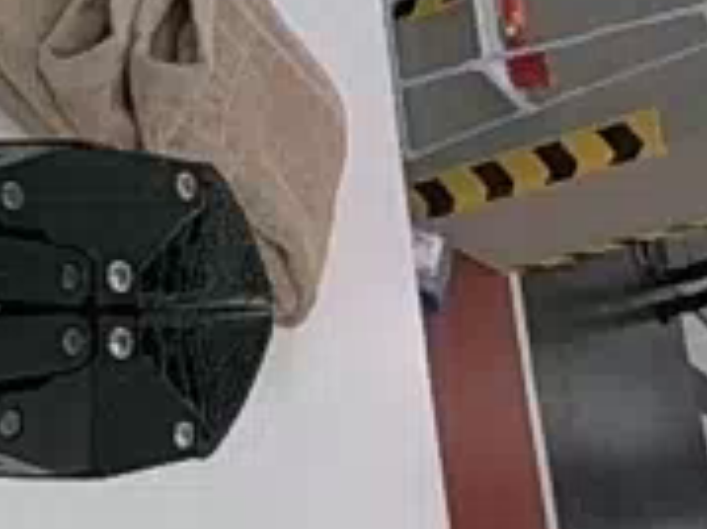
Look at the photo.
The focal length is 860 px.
Q1. Out of the point at [499, 349] and the point at [669, 136], which is closer in? Answer in a sentence.
A1. The point at [669, 136] is closer to the camera.

Q2. Out of the point at [519, 404] and the point at [475, 132], which is closer in? Answer in a sentence.
A2. The point at [475, 132] is closer to the camera.

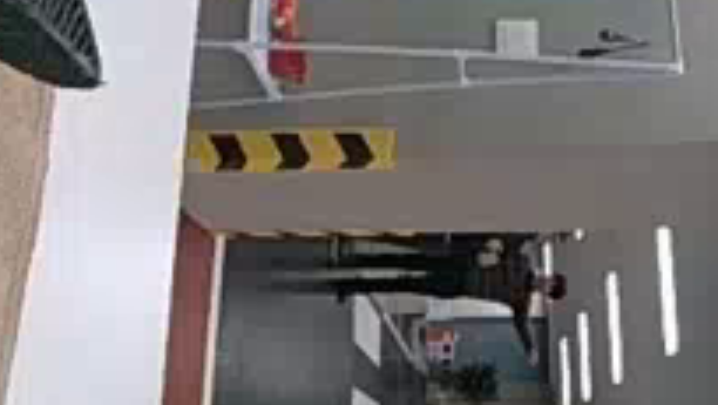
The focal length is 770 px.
Q3. Out of the point at [427, 72] and the point at [177, 343], which is closer in? Answer in a sentence.
A3. The point at [427, 72] is closer to the camera.

Q4. Out of the point at [452, 360] and the point at [508, 198], which is closer in? Answer in a sentence.
A4. The point at [508, 198] is closer to the camera.

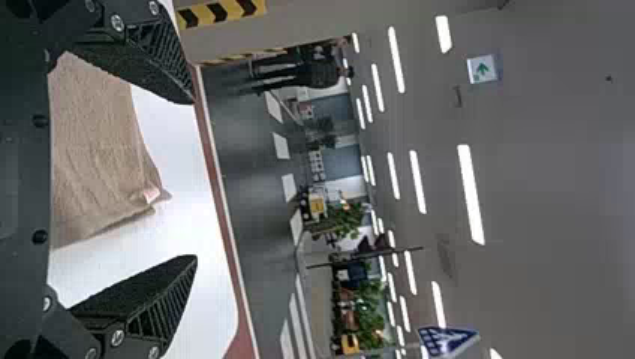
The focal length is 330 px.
Q5. Out of the point at [274, 87] and the point at [426, 284], which is closer in? Answer in a sentence.
A5. The point at [274, 87] is closer to the camera.

Q6. Out of the point at [554, 343] and the point at [475, 154], which is closer in? Answer in a sentence.
A6. The point at [554, 343] is closer to the camera.

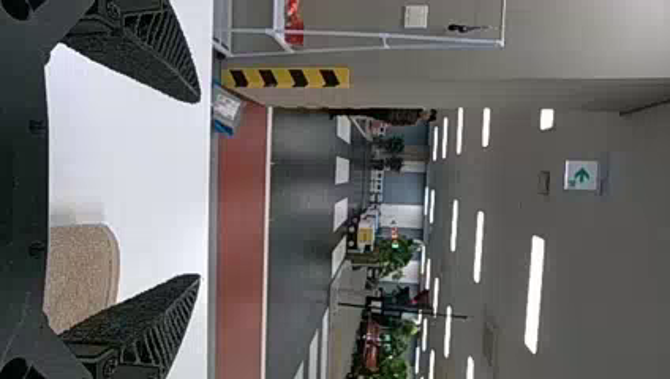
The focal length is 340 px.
Q7. Out of the point at [327, 313] and the point at [275, 131], which is closer in? Answer in a sentence.
A7. The point at [275, 131] is closer to the camera.

Q8. Out of the point at [381, 165] and the point at [282, 313], which is closer in? Answer in a sentence.
A8. The point at [282, 313] is closer to the camera.

